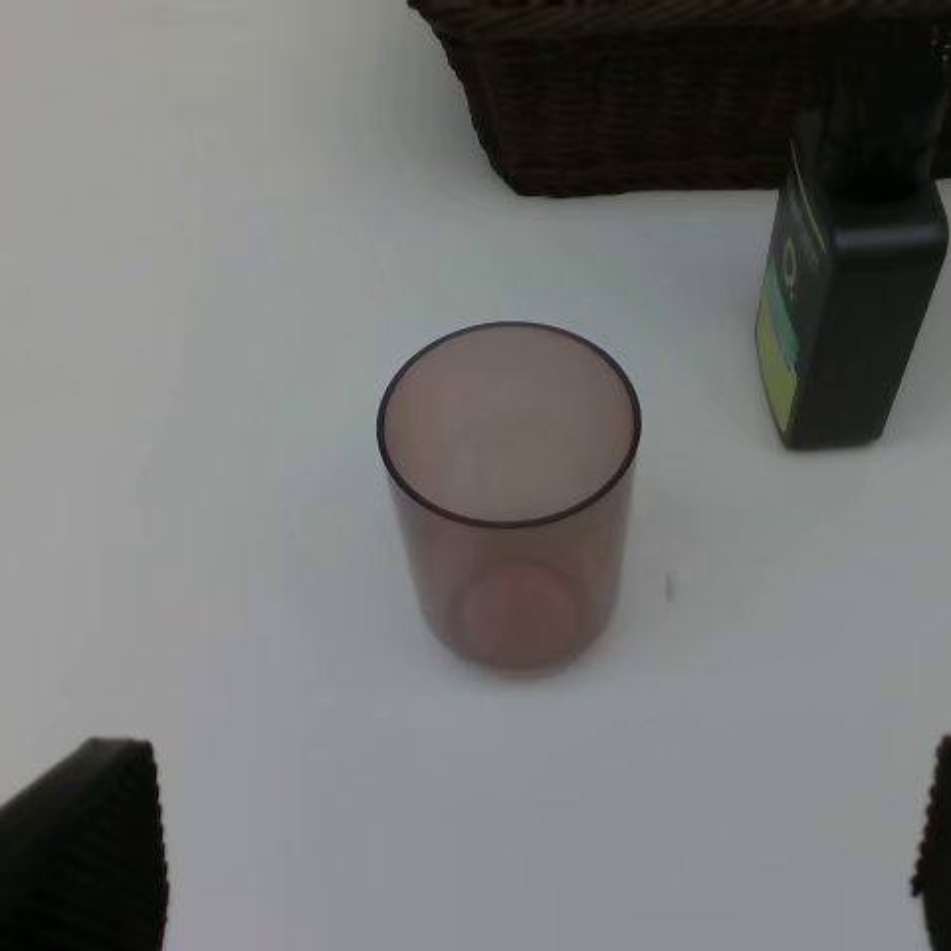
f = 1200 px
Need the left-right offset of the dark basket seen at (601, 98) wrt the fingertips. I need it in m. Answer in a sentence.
The off-center distance of the dark basket seen at (601, 98) from the gripper centerline is 0.034 metres right.
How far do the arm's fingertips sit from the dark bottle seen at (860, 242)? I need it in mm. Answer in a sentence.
The dark bottle seen at (860, 242) is located 272 millimetres from the end effector's fingertips.
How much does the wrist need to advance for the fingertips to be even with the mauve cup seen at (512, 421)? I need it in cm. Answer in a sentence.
The forward distance from the fingertips along the tool axis to the mauve cup seen at (512, 421) is 23.8 centimetres.
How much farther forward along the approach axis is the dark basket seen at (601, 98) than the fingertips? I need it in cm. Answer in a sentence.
Looking down the gripper's axis, the fingertips are behind the dark basket seen at (601, 98) by 39.3 centimetres.
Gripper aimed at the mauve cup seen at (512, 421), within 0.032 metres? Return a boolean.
False
